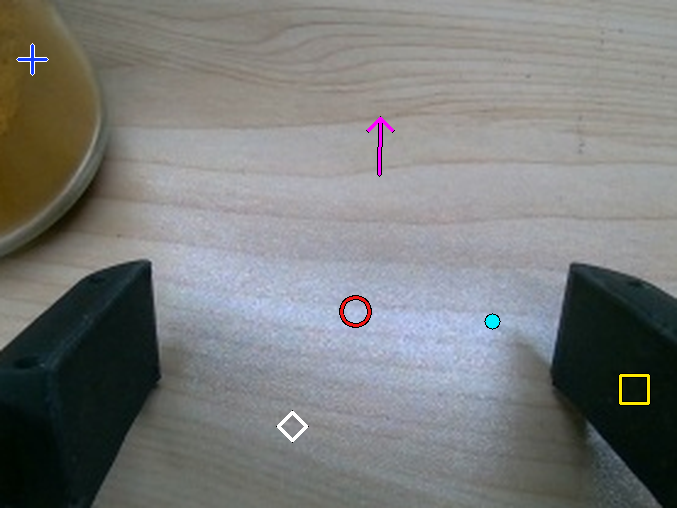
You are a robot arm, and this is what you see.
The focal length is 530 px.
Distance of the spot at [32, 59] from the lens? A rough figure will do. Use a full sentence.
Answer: The spot at [32, 59] is at a depth of 12cm.
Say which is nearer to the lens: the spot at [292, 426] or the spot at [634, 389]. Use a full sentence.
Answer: Looking at the spot at [292, 426] and the spot at [634, 389], what sits nearer the lens is the spot at [634, 389].
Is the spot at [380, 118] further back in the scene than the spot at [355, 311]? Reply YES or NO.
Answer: YES
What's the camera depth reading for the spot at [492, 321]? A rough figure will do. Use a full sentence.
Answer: Along the camera's viewing axis, the spot at [492, 321] is 13cm out.
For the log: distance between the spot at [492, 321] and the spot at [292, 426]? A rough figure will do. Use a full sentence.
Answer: In the real scene, the spot at [492, 321] and the spot at [292, 426] are separated by 6cm, point to point.
